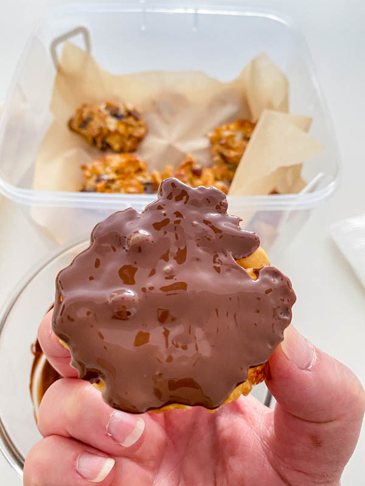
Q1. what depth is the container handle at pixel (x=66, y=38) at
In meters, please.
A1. approximately 0.536 m

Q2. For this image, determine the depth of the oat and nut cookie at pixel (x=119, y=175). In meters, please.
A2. approximately 0.489 m

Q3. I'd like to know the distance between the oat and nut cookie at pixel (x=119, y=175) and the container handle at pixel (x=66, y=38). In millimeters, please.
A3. approximately 127 mm

